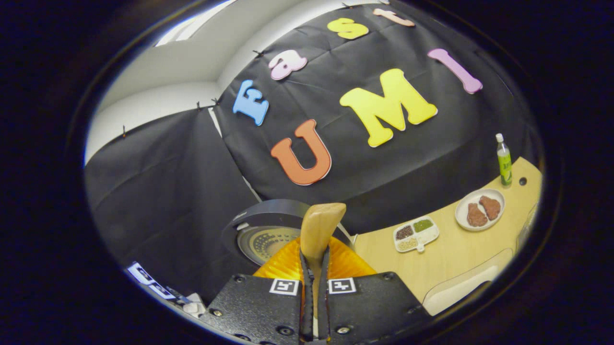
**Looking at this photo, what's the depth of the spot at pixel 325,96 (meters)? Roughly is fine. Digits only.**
0.61

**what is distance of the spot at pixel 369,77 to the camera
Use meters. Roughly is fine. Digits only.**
0.50

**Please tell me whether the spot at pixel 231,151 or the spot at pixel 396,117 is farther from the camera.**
spot at pixel 231,151

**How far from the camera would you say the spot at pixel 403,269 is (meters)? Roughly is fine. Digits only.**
0.31

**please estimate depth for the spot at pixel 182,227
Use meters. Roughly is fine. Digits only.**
0.57

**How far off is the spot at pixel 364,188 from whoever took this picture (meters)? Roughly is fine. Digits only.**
0.63

